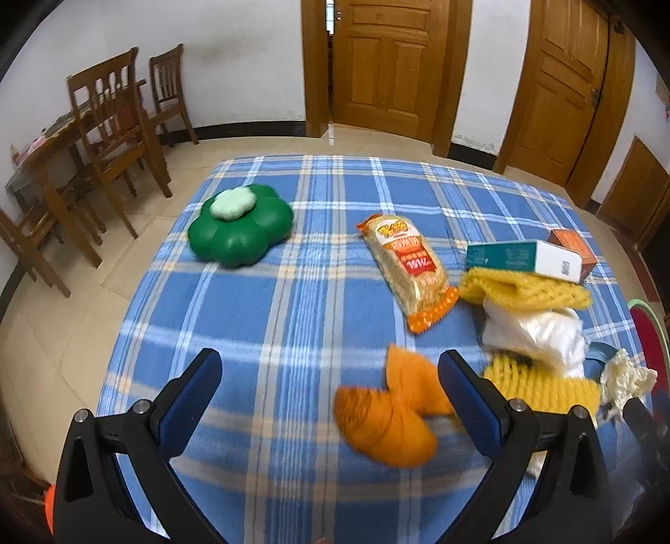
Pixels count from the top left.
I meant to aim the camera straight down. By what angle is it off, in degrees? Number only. 38
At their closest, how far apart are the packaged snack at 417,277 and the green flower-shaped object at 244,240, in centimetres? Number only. 5.5
